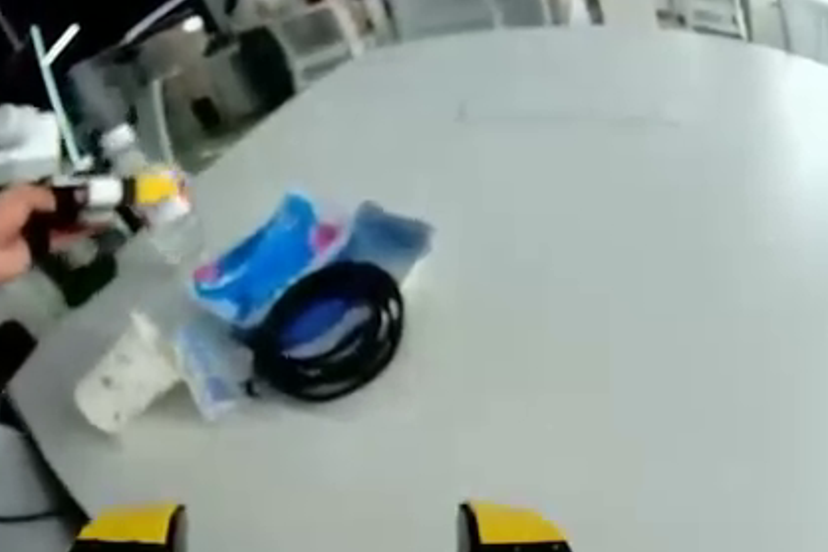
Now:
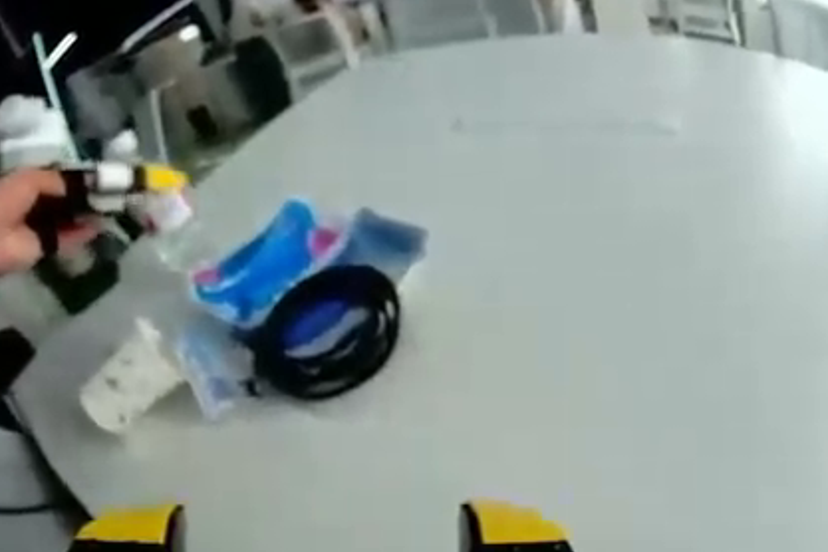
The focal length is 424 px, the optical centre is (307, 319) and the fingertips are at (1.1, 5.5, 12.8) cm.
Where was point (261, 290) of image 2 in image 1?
[261, 287]
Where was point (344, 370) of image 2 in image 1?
[345, 372]
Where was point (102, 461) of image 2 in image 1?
[99, 461]
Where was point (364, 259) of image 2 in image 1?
[366, 255]
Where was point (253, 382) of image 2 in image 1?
[251, 382]
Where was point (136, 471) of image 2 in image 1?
[133, 472]
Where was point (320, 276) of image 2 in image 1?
[321, 273]
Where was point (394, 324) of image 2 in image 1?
[397, 323]
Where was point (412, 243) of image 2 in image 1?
[416, 238]
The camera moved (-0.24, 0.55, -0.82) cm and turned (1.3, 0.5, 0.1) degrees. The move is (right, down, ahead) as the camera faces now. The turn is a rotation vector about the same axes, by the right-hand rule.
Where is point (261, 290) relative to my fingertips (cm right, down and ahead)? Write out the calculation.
Same point in image 1: (261, 287)
Lens distortion: small
With the camera's turn undone = (261, 287) rotated by (-1.3, -0.5, -0.1) degrees = (257, 297)
Shift in y = 297 - 290 = 7 px, too small to triangulate
Depth by eye: about 34.4 cm
Right of the camera = (x - centre x) * depth / focal length = (261 - 307) * 34.4 / 424 = -3.7 cm
Down from the camera = (y - centre y) * depth / focal length = (290 - 319) * 34.4 / 424 = -2.4 cm
Offset = (right, down, depth) - fingertips = (-3.7, -2.4, 34.4) - (1.1, 5.5, 12.8) = (-4.8, -7.9, 21.6) cm
Between the fingers? no
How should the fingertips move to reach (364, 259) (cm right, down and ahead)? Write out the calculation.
Same point in image 1: (366, 255)
Lens distortion: small
With the camera's turn undone = (366, 255) rotated by (-1.3, -0.5, -0.1) degrees = (362, 265)
Shift in y = 265 - 259 = 6 px, too small to triangulate
Depth by eye: about 33.9 cm
Right of the camera = (x - centre x) * depth / focal length = (364 - 307) * 33.9 / 424 = 4.6 cm
Down from the camera = (y - centre y) * depth / focal length = (259 - 319) * 33.9 / 424 = -4.8 cm
Offset = (right, down, depth) - fingertips = (4.6, -4.8, 33.9) - (1.1, 5.5, 12.8) = (3.5, -10.3, 21.1) cm
Between the fingers? no
